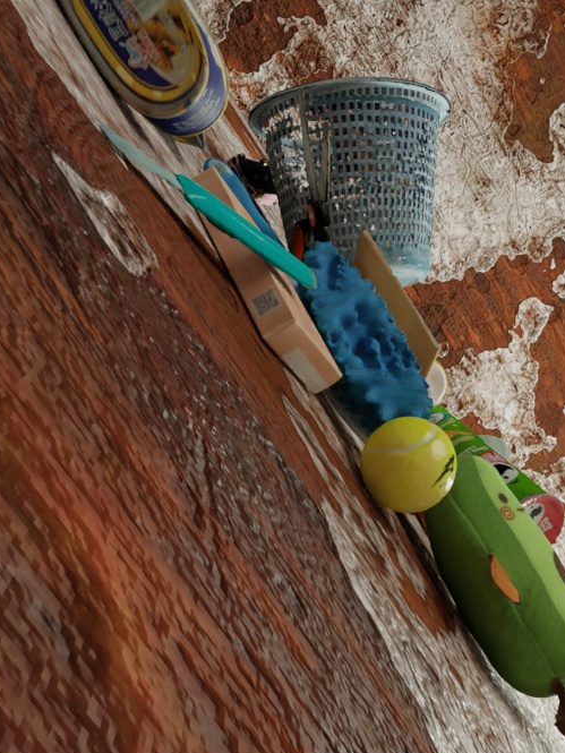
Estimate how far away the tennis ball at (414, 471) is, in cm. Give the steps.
Edges: (408, 416), (408, 514)
Actual size across the view ~ 6.6 cm
Size in pixels = 514 - 416 = 98 px
Focal length ~ 1040 px
Distance = focal length * actual size / size in pixels = 1040 * 6.6 / 98 = 70.0 cm
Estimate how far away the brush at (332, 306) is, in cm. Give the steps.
Edges: (215, 160), (364, 436)
Actual size across the view ~ 24.6 cm
Size in pixels = sqrt((364 - 215)**2 + (436 - 160)**2) = 314 px
Distance = focal length * actual size / size in pixels = 1040 * 24.6 / 314 = 81.5 cm
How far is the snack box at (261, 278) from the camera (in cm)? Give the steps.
Edges: (198, 173), (322, 391)
Actual size across the view ~ 17.4 cm
Size in pixels = sqrt((322 - 198)**2 + (391 - 173)**2) = 251 px
Distance = focal length * actual size / size in pixels = 1040 * 17.4 / 251 = 72.1 cm
